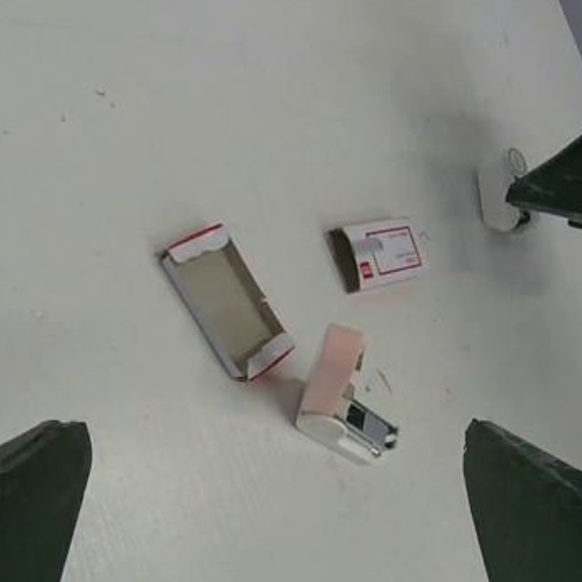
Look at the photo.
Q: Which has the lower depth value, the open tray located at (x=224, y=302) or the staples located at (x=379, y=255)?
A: When the open tray located at (x=224, y=302) and the staples located at (x=379, y=255) are compared by distance to the camera, the closer is the open tray.
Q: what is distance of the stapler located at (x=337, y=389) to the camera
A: Along the camera's viewing axis, the stapler located at (x=337, y=389) is 29.0 centimeters out.
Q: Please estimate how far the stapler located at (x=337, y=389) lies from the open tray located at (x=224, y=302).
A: distance from the stapler located at (x=337, y=389) to the open tray located at (x=224, y=302) is roughly 7.6 centimeters
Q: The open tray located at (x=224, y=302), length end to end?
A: The real-world length of the open tray located at (x=224, y=302) comes to approximately 7.6 centimeters.
